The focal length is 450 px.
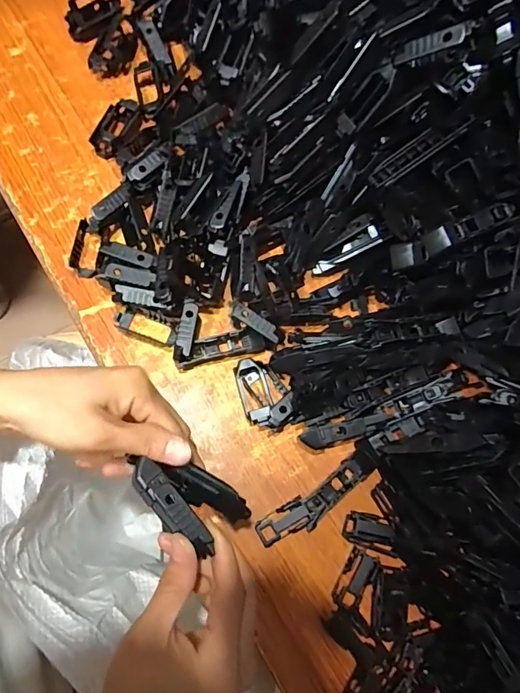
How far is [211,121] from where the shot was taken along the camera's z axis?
380mm

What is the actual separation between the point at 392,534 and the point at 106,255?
0.29 m

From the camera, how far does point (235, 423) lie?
13.21 inches

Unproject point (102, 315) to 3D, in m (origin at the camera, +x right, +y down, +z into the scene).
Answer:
(-0.125, -0.023, 0.347)

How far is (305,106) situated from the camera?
0.35 m

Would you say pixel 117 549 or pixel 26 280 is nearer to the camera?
pixel 117 549

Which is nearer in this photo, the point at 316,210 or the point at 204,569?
the point at 204,569

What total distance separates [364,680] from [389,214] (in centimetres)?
32.6

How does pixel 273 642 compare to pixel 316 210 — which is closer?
pixel 273 642

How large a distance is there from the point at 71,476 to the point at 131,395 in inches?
8.31

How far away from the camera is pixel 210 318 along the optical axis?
36.0 cm

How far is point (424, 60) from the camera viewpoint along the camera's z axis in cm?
33.4

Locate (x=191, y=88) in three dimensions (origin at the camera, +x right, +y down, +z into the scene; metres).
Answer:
(-0.060, -0.217, 0.394)

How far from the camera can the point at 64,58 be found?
0.41 metres

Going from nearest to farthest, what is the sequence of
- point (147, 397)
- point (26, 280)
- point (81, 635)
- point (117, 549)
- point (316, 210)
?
point (147, 397)
point (81, 635)
point (316, 210)
point (117, 549)
point (26, 280)

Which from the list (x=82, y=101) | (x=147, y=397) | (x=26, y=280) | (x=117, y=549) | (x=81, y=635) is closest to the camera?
(x=147, y=397)

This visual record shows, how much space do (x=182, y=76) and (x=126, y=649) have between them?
1.366 ft

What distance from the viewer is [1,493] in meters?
0.32

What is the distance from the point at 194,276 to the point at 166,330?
4.7cm

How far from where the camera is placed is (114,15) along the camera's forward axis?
0.42 metres

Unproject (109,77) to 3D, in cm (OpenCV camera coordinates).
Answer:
(-13.8, -24.1, 41.5)

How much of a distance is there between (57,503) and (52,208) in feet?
0.85

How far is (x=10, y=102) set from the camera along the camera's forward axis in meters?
0.39
